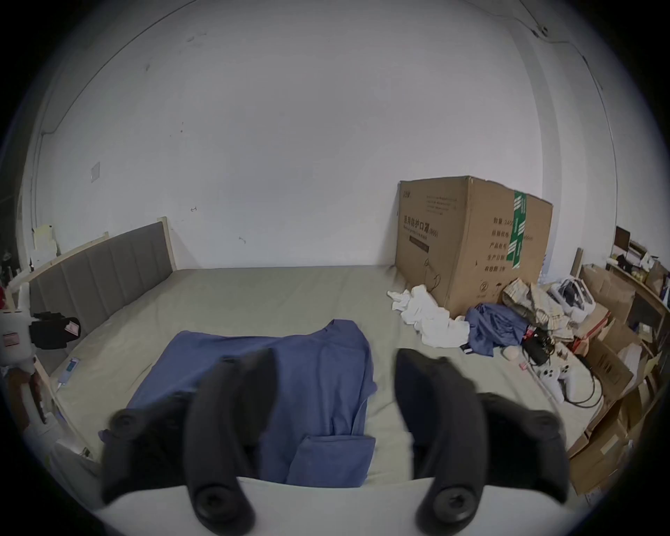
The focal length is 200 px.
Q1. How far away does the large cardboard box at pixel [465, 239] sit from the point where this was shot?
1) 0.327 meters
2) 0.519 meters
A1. 2)

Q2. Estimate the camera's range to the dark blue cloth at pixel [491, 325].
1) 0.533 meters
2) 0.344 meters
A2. 1)

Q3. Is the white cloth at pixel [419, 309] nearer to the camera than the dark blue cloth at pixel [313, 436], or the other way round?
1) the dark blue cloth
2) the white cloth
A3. 1)

